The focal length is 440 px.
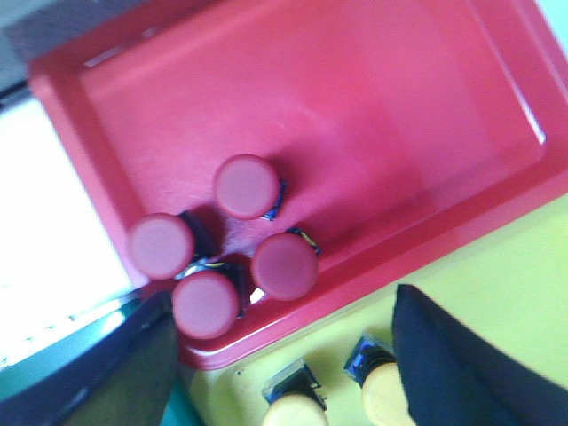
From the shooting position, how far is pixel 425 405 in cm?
9.4

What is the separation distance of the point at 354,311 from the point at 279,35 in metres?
0.209

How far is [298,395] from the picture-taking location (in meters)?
0.250

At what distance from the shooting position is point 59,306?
32.2cm

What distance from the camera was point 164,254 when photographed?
0.800 ft

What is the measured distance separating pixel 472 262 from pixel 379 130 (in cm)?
11.5

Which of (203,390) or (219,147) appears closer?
(203,390)

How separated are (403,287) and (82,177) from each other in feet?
0.812

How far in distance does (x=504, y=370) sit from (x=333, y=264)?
9.48 inches

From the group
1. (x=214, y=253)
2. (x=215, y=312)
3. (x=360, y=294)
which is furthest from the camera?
(x=214, y=253)

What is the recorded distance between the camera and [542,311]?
310 mm

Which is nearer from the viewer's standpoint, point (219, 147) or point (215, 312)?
point (215, 312)

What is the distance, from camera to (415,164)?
1.036 feet

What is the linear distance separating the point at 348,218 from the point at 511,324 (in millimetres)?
136

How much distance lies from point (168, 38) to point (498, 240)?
0.918 feet

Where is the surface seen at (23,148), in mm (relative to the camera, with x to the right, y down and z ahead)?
(-191, -40, 327)

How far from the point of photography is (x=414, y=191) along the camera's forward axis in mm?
315

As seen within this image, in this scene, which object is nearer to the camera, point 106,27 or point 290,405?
point 290,405

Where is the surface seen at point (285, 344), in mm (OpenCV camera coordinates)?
(3, 102, 314)

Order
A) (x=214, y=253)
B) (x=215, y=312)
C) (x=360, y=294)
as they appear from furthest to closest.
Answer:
(x=214, y=253) → (x=360, y=294) → (x=215, y=312)

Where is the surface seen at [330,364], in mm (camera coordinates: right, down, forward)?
(35, 116, 314)

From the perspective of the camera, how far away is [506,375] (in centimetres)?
7.2

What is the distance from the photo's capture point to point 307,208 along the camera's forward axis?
0.318 meters
